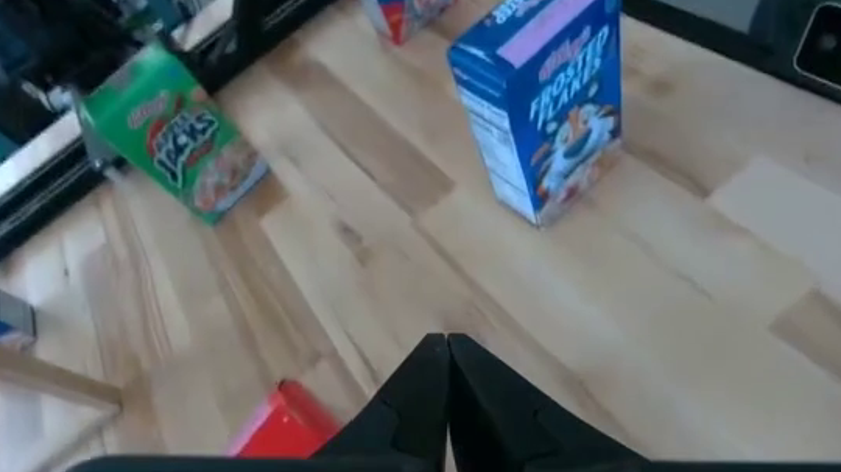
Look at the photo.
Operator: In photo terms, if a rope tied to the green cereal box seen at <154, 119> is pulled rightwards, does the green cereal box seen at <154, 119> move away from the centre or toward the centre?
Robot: toward the centre
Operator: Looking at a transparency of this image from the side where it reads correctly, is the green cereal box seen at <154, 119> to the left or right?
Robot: left
